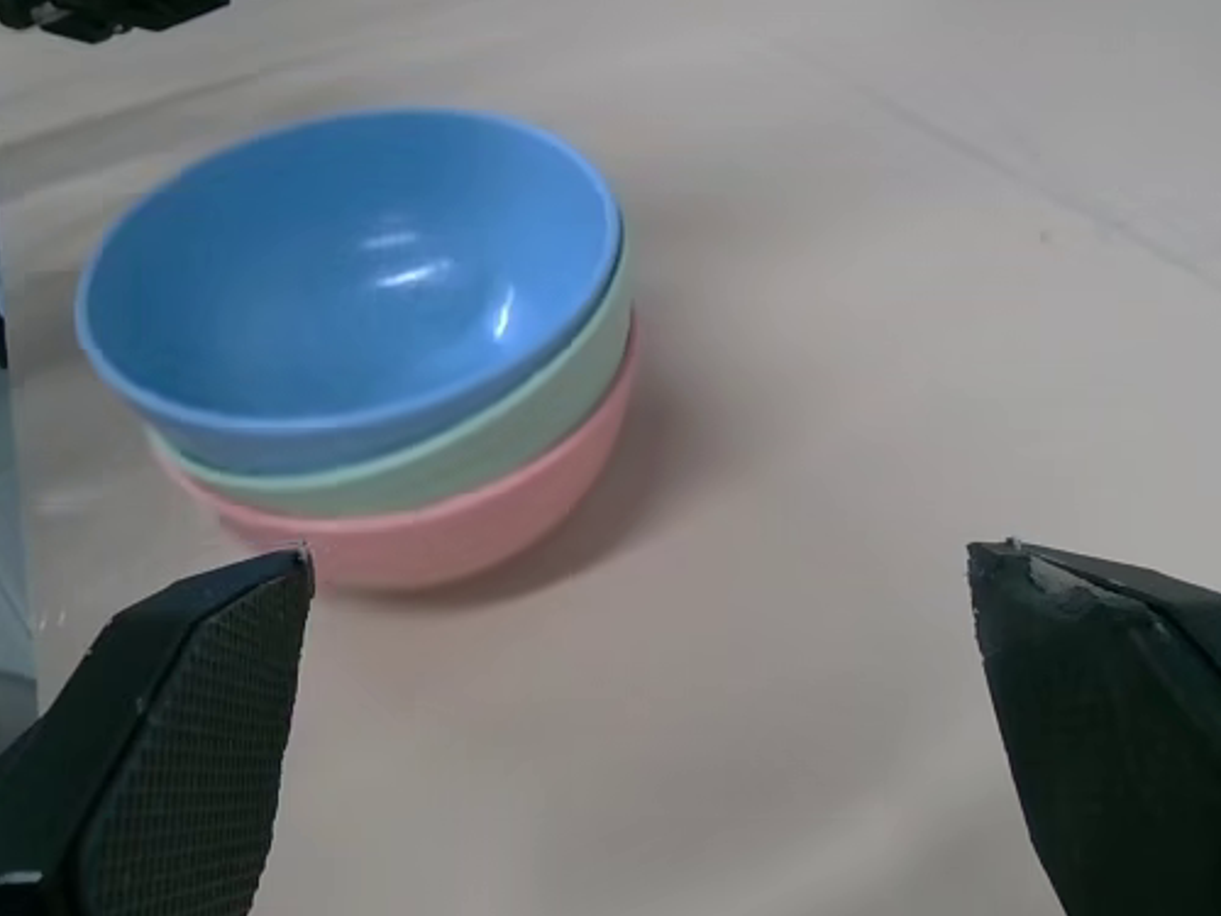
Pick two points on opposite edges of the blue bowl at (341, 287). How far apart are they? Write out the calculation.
Real span ≈ 13.6 cm
Edge pixels: (100, 376), (610, 190)
Apparent span = sqrt((610 - 100)^2 + (376 - 190)^2) = 543 px
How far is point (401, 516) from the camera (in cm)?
22.6
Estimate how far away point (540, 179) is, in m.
0.280
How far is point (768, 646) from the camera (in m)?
0.257
